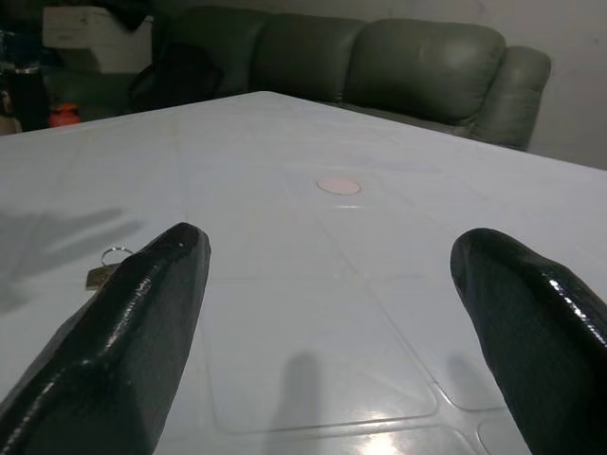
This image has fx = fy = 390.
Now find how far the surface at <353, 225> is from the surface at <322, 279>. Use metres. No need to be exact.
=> Close to 0.09 m.
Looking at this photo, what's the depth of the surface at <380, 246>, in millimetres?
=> About 315 mm.
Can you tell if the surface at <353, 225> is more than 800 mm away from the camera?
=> No
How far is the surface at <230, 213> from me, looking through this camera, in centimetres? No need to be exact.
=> Depth: 34 cm.
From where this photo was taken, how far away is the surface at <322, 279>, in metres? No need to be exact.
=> 0.27 m.
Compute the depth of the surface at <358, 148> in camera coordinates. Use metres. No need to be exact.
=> Estimated at 0.57 m.
